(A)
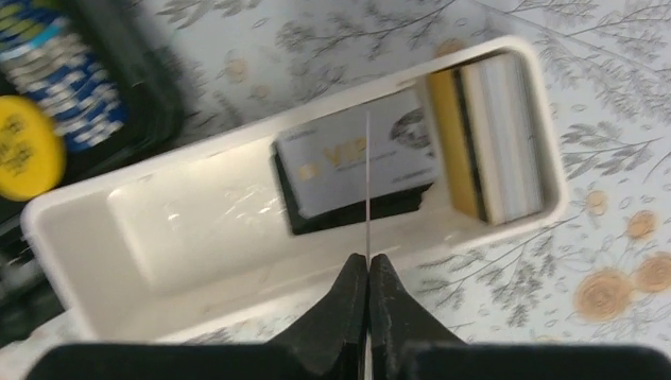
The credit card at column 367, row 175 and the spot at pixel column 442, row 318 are 12 centimetres apart.
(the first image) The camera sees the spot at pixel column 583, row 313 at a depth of 31 centimetres.
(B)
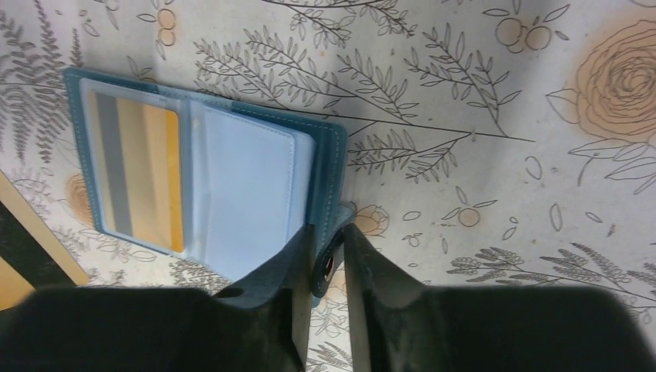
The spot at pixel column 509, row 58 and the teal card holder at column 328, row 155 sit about 8 centimetres from each other.
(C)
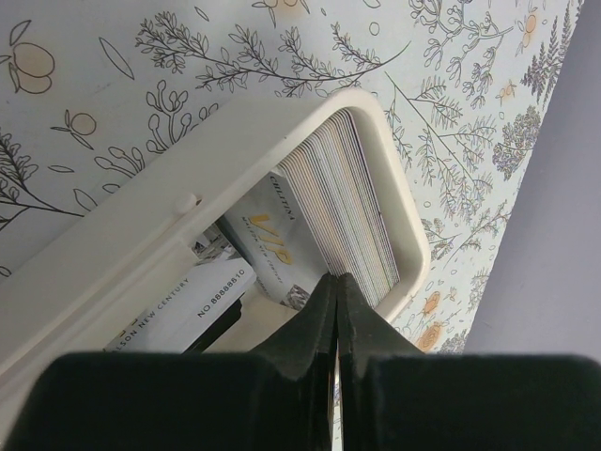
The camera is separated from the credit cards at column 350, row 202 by 13 centimetres.
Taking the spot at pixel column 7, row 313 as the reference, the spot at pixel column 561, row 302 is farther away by 22 centimetres.
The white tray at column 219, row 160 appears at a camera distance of 12 centimetres.
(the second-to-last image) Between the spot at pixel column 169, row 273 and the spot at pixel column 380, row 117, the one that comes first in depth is the spot at pixel column 380, row 117.
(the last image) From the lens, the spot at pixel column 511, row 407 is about 3 centimetres away.
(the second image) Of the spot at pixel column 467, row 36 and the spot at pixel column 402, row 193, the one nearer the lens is the spot at pixel column 467, row 36.
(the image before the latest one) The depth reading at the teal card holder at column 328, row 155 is 15 centimetres.
